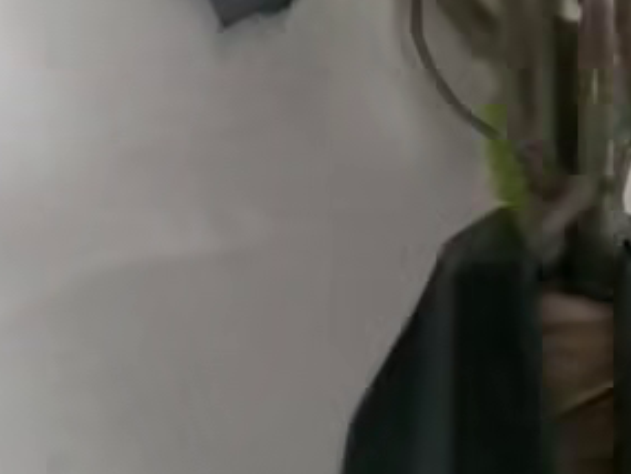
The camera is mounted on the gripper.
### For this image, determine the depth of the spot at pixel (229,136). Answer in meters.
Around 0.114 m.

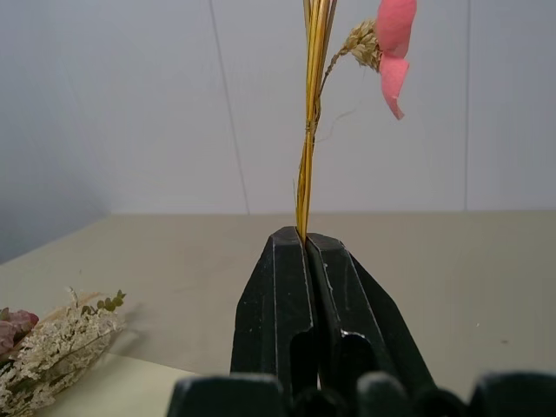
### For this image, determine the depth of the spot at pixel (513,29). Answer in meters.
Around 0.461 m.

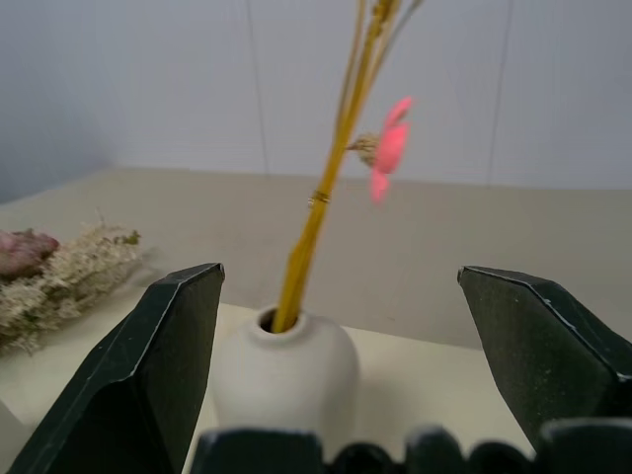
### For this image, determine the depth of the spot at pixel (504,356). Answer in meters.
Around 0.083 m.

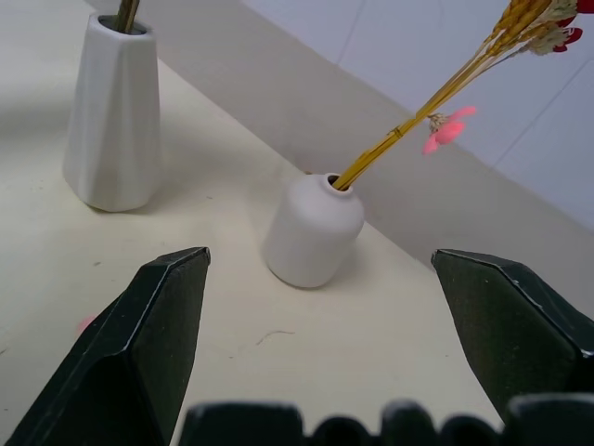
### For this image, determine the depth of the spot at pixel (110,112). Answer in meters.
Around 0.252 m.

